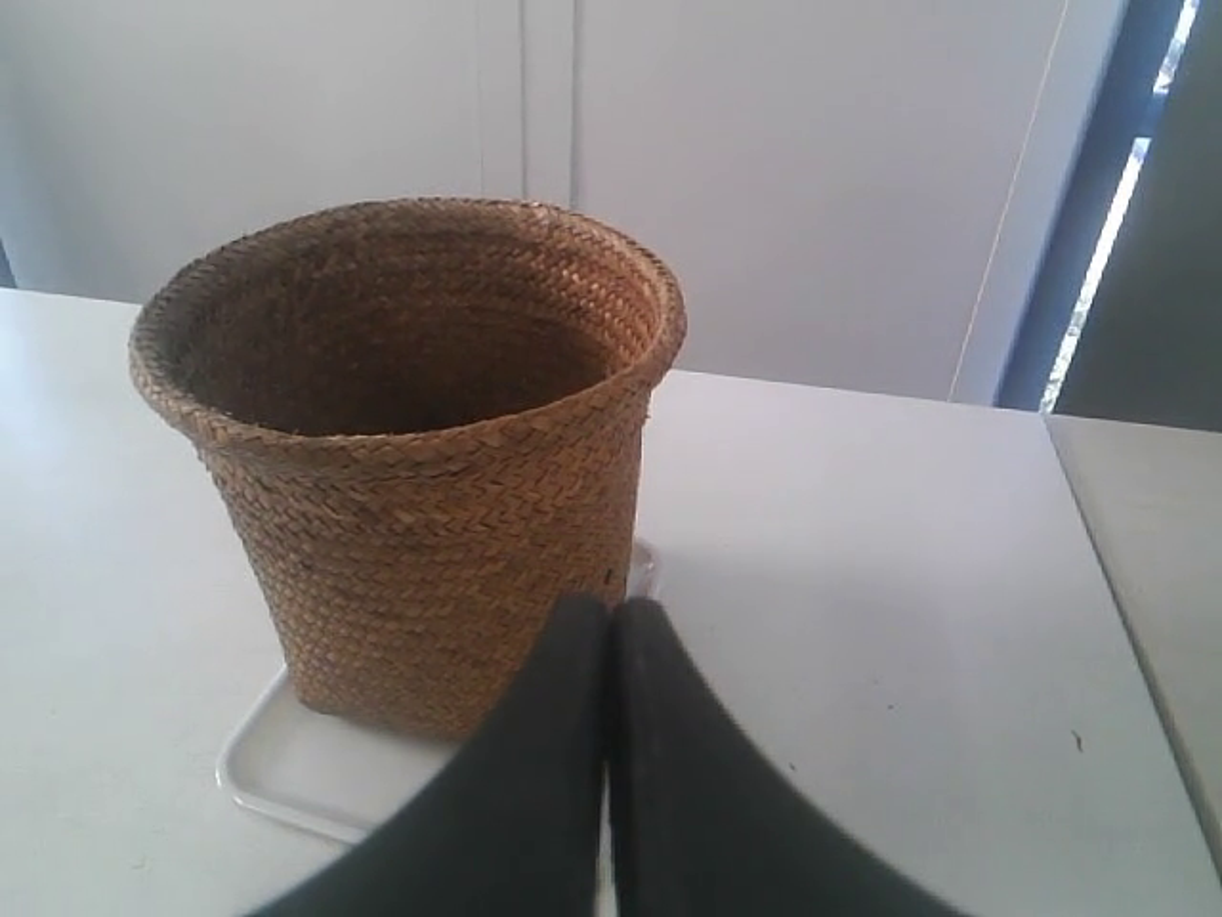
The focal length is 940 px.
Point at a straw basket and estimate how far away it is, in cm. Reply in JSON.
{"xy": [411, 461], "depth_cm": 36.3}
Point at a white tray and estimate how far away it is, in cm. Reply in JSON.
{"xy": [289, 774], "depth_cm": 51.1}
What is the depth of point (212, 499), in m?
0.71
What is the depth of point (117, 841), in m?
0.48
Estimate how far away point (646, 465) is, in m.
0.75
